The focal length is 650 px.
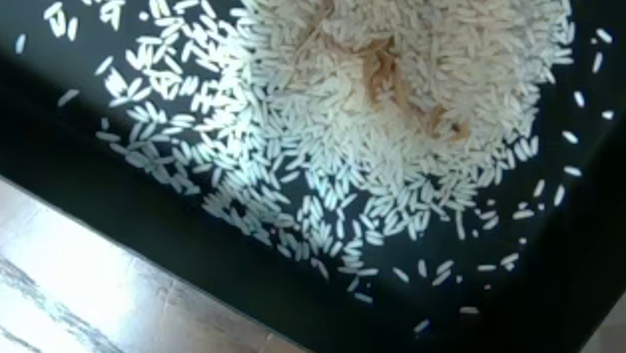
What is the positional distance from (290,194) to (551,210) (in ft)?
0.288

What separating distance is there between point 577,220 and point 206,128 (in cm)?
12.4

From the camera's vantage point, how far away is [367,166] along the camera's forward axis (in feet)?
0.672

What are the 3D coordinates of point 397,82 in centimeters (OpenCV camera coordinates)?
(2.5, -2.8, 19.6)

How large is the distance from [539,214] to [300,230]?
80 mm

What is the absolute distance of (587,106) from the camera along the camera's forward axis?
0.210 metres

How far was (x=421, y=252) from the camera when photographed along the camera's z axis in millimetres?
215

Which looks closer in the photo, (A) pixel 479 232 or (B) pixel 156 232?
(B) pixel 156 232

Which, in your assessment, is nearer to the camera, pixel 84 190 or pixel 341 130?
pixel 84 190

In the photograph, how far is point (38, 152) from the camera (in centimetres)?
18.0

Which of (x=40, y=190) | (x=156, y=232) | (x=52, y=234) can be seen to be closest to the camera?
(x=40, y=190)

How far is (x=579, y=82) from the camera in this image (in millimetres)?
208

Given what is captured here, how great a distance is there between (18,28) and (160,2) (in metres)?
0.041

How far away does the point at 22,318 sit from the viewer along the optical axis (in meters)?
0.209

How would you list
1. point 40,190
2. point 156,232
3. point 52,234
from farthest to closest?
point 52,234 > point 156,232 > point 40,190

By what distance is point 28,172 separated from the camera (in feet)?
0.543

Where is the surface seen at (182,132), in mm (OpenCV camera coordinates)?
(-40, -13, 199)

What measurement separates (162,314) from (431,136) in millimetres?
105

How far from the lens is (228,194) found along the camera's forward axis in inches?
8.04

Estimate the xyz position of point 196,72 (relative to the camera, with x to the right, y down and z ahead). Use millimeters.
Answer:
(-35, -31, 195)

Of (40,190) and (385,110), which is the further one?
(385,110)

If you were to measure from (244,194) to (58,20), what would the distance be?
0.075 m

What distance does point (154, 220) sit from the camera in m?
0.187
